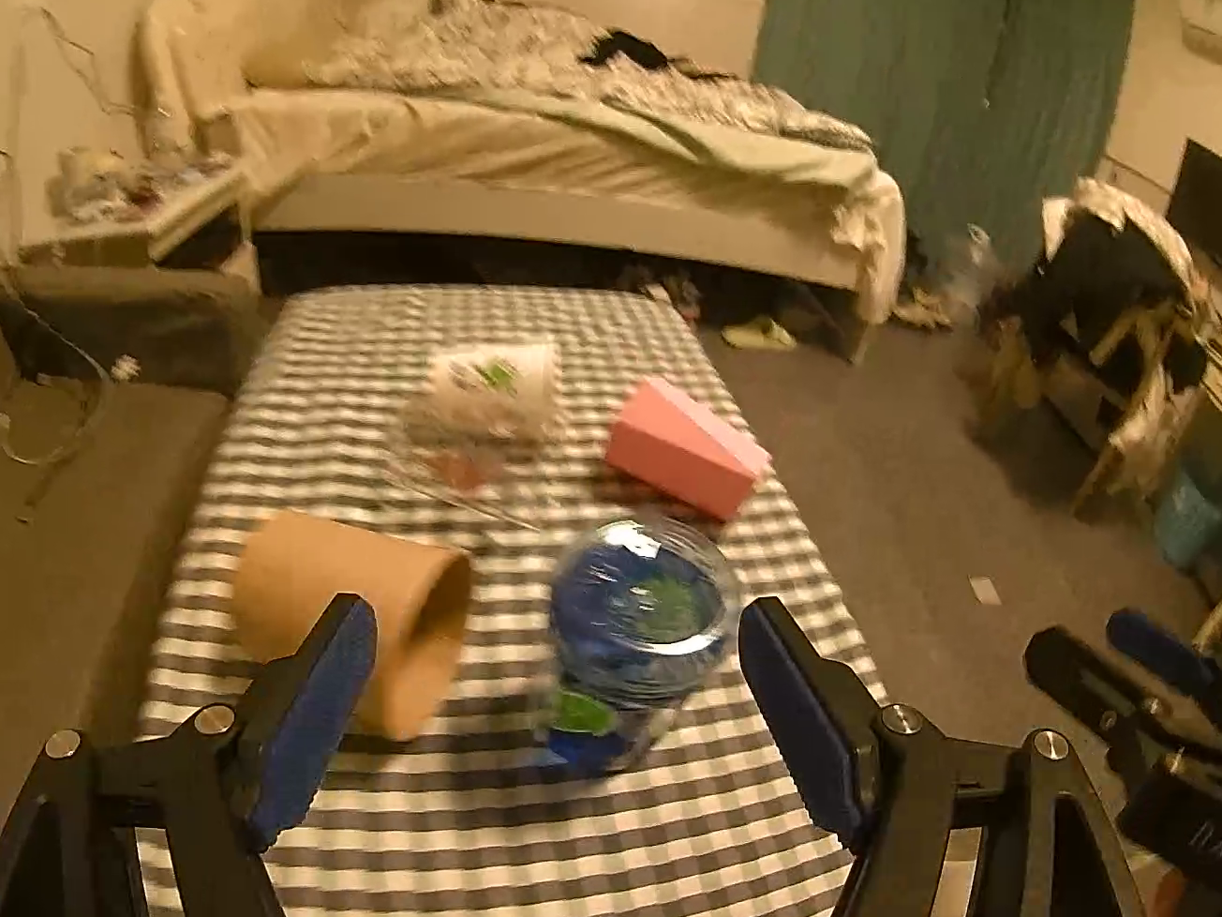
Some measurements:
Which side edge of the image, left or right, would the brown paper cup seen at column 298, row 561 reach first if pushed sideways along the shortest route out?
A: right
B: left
B: left
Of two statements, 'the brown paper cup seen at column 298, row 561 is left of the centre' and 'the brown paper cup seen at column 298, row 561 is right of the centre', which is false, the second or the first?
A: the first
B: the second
B: the second
